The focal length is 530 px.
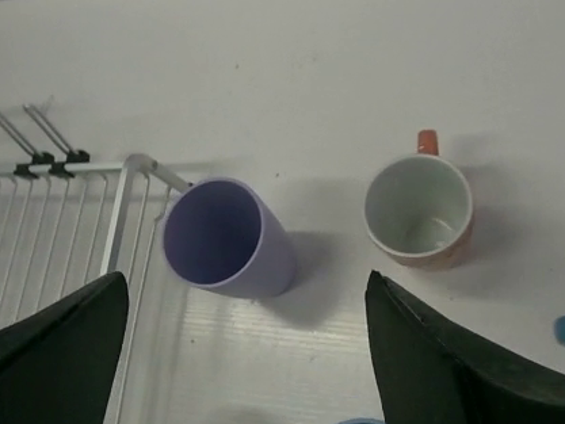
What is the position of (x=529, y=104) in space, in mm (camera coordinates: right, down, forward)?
(191, -83, 419)

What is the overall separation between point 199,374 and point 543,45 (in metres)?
0.39

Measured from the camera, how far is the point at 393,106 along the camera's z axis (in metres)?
0.46

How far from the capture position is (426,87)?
0.45 meters

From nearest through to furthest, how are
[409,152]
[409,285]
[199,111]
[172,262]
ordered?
[172,262] → [409,285] → [409,152] → [199,111]

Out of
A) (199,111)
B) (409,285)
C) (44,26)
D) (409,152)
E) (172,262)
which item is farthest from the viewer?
(44,26)

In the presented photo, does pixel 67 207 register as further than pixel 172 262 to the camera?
Yes

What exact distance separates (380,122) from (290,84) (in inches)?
3.87

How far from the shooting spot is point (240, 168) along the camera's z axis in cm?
49.3

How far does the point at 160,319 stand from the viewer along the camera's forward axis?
47.0 cm

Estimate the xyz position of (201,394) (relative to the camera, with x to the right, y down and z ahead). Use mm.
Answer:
(-67, 151, 434)

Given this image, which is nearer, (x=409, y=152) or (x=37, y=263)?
(x=409, y=152)

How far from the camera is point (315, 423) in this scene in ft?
1.30

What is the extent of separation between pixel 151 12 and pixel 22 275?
324 millimetres

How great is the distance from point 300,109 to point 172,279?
0.637ft

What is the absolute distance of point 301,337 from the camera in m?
0.42

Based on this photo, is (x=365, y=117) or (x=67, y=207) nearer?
(x=365, y=117)

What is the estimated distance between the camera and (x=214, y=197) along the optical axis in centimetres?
38.6

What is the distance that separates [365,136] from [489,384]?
398mm

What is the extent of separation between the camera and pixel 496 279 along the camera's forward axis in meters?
0.39

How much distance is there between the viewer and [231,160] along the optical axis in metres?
0.50

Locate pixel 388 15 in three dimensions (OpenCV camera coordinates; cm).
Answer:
(9.6, -17.9, 49.1)

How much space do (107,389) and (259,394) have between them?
307 mm
